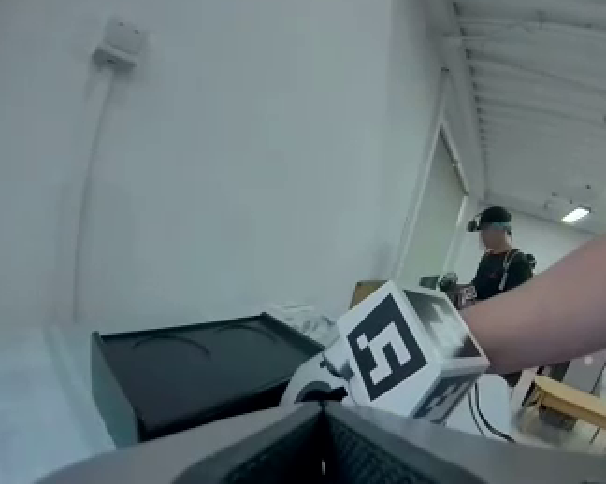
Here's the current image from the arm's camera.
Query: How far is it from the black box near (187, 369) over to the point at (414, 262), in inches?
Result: Roughly 121.5 in.
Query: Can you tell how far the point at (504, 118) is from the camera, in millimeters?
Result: It's about 2419 mm away.
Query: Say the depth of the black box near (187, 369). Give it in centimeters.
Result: Around 25.2 cm.
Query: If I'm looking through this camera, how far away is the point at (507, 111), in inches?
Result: Roughly 89.9 in from the viewpoint.
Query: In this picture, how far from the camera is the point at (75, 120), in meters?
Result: It's roughly 0.433 m from the lens.
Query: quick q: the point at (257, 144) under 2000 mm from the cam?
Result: yes
